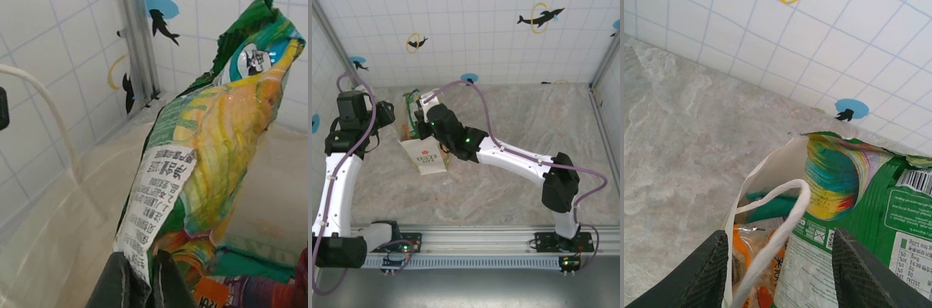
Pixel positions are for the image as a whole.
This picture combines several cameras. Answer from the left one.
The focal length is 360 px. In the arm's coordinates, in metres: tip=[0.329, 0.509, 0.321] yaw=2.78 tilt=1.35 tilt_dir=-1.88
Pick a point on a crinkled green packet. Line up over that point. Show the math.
Crinkled green packet: at (204, 148)
Going straight down, the gripper lands at: (140, 271)
Error right in the picture ≈ 0.021 m
Error up in the picture ≈ 0.012 m
Picture right, in the arm's axes = (cos(yaw), sin(yaw)) = (cos(2.78), sin(2.78)) = (-0.935, 0.354)
Picture up, in the arm's axes = (-sin(yaw), cos(yaw)) = (-0.354, -0.935)
Move = error right · picture right + error up · picture up = 0.021 · (-0.935, 0.354) + 0.012 · (-0.354, -0.935) = (-0.024, -0.004) m
Target = tip + move = (0.329, 0.509) + (-0.024, -0.004) = (0.305, 0.505) m
Length of the move = √((-0.024)² + (-0.004)²) = 0.024 m
Already lined up (within 0.02 m)? 0.024 ≥ 0.02, so no
